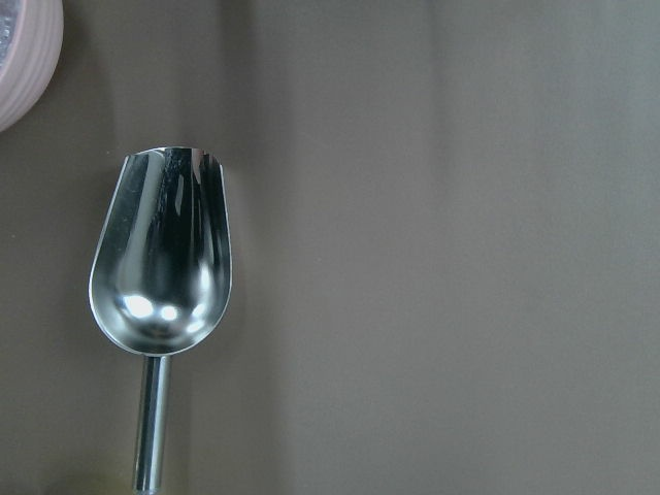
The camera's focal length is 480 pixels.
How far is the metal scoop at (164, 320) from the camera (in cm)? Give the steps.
True span ≈ 8.5 cm
Opposite edges: (91, 302), (210, 332)
Apparent span = √((210 - 91)² + (332 - 302)²) = 123 px
Distance = focal length · true span / apparent span = 480 · 8.5 / 123 = 33.2 cm
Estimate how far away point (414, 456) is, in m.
0.376
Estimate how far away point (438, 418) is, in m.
0.372
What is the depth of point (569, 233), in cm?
35.8
